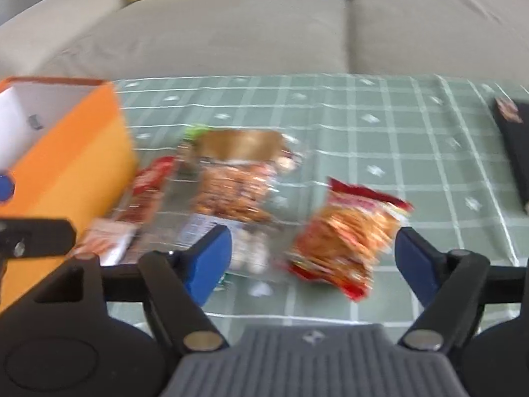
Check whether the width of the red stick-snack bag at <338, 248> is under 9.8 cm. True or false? True.
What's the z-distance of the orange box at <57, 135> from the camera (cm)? Approximately 26.0 cm.
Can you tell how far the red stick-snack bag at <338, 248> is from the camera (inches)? Approximately 10.2 in.
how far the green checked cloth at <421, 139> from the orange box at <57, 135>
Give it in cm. Approximately 37.4 cm.
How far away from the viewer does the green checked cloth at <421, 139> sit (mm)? Approximately 421 mm.
